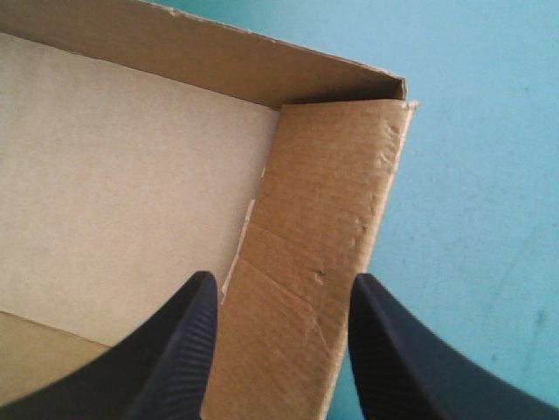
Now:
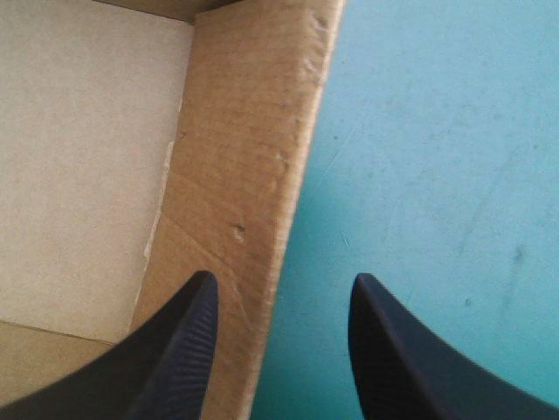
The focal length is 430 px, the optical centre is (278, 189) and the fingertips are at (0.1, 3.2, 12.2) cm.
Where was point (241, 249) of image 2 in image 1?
[321, 290]
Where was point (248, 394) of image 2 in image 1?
[325, 406]
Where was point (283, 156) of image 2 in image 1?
[361, 221]
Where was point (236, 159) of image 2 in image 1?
[318, 220]
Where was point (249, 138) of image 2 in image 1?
[330, 205]
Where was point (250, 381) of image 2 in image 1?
[327, 396]
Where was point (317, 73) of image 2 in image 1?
[390, 164]
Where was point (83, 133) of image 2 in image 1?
[177, 187]
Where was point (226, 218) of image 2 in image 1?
[307, 264]
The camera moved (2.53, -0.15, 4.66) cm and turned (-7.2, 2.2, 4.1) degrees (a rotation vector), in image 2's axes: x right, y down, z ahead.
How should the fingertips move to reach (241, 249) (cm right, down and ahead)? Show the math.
Match in image 1: (321, 290)
Lens distortion: small
Corrected for the turn = (321, 290) rotated by (7.2, -2.2, -4.1) degrees = (309, 231)
Parallax in x = 309 - 241 = 68 px
Pixels from centre = 309 - 278 = 31 px
Depth = (focal length · move right - pixels from centre · move ahead) / parallax = (430 · 2.53 - 31 · 4.66) / 68 = (1087.9 - 144.46) / 68 = 943.44 / 68 = 13.9 cm
Right of the camera = (x - centre x) · depth / focal length = (241 - 278) · 13.9 / 430 = -1.2 cm
Down from the camera = (y - centre y) · depth / focal length = (249 - 189) · 13.9 / 430 = 1.9 cm
Offset = (right, down, depth) - fingertips = (-1.2, 1.9, 13.9) - (0.1, 3.2, 12.2) = (-1.3, -1.3, 1.7) cm
Between the fingers? no
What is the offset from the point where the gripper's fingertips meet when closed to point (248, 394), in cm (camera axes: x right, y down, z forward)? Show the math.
Match in image 1: (325, 406)
Lens distortion: small
Corrected for the turn = (325, 406) rotated by (7.2, -2.2, -4.1) degrees = (319, 338)
Parallax in x = 319 - 248 = 71 px
Pixels from centre = 319 - 278 = 41 px
Depth = (focal length · move right - pixels from centre · move ahead) / parallax = (430 · 2.53 - 41 · 4.66) / 71 = (1087.9 - 191.06) / 71 = 896.84 / 71 = 12.6 cm
Right of the camera = (x - centre x) · depth / focal length = (248 - 278) · 12.6 / 430 = -0.9 cm
Down from the camera = (y - centre y) · depth / focal length = (394 - 189) · 12.6 / 430 = 6.0 cm
Offset = (right, down, depth) - fingertips = (-0.9, 6.0, 12.6) - (0.1, 3.2, 12.2) = (-1.0, 2.8, 0.4) cm
Between the fingers? no
